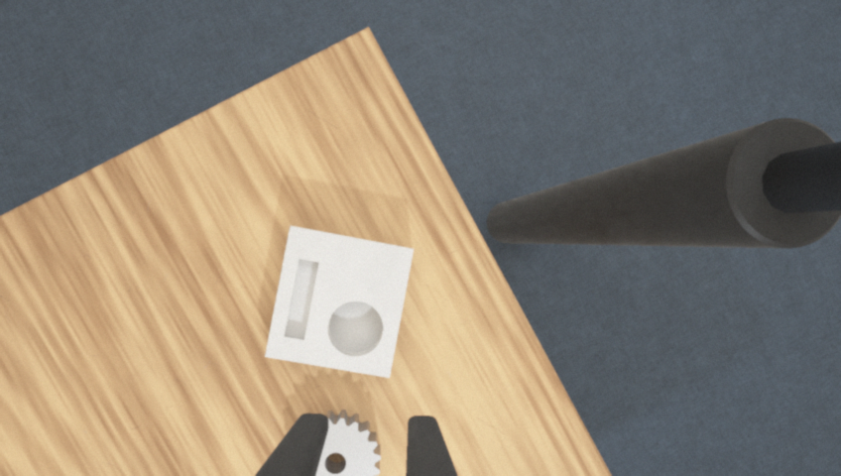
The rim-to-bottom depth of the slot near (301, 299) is 7 mm.
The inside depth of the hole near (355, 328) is 14 mm.
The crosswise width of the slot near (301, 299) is 13 mm.
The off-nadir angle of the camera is 5°.
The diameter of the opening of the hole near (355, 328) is 35 mm.
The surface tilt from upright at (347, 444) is 90°.
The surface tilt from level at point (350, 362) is 0°.
